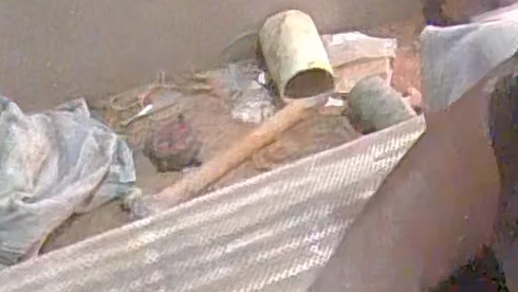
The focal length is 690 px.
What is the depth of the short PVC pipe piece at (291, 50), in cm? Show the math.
Edges: (281, 11), (312, 97)
Actual size: about 14.5 cm
Size in the image = sqrt((312 - 281)^2 + (97 - 11)^2) = 91 px
Depth = focal length * actual size / size in the image = 690 * 14.5 / 91 = 109.9 cm
